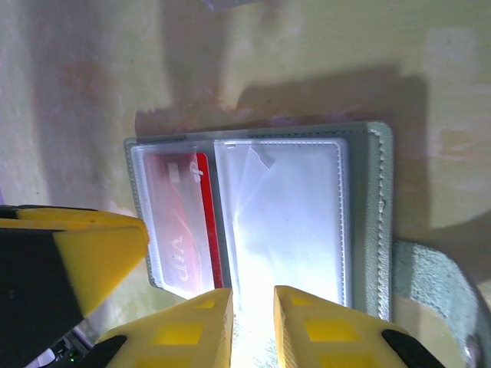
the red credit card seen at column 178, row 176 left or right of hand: Left.
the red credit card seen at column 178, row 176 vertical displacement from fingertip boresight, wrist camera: Up: 9 mm.
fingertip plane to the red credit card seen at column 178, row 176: 76 mm.
